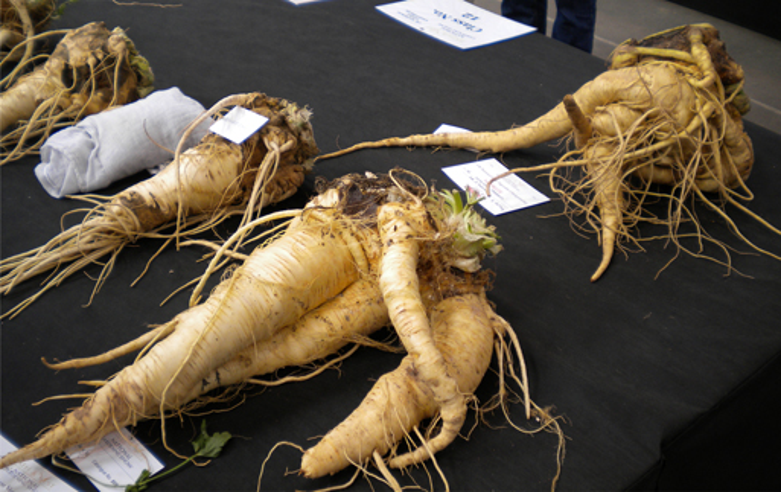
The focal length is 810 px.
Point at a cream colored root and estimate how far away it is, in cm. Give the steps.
Position in the image: (414, 316)
Opposite edges: (390, 203), (445, 447)
Size in pixels = √((445 - 390)² + (447 - 203)²) = 250 px
Physical size ≈ 19.3 cm
Depth = focal length · physical size / size in pixels = 810 · 19.3 / 250 = 62.5 cm
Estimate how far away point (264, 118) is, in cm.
80.3
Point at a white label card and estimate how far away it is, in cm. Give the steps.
Position in the image: (500, 189)
Opposite edges: (445, 168), (545, 201)
Size in pixels = √((545 - 445)² + (201 - 168)²) = 105 px
Physical size ≈ 11.7 cm
Depth = focal length · physical size / size in pixels = 810 · 11.7 / 105 = 90.3 cm
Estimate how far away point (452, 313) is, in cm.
67.6
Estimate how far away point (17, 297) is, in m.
0.75
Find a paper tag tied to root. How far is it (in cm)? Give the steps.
Position in the image: (238, 125)
Opposite edges: (210, 130), (267, 118)
Size in pixels = √((267 - 210)² + (130 - 118)²) = 58 px
Physical size ≈ 5.7 cm
Depth = focal length · physical size / size in pixels = 810 · 5.7 / 58 = 79.6 cm
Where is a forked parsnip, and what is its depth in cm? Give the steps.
Position in the image: (638, 139)
Opposite edges: (318, 157), (739, 130)
Size in pixels = √((739 - 318)² + (157 - 130)²) = 422 px
Physical size ≈ 43.1 cm
Depth = focal length · physical size / size in pixels = 810 · 43.1 / 422 = 82.7 cm
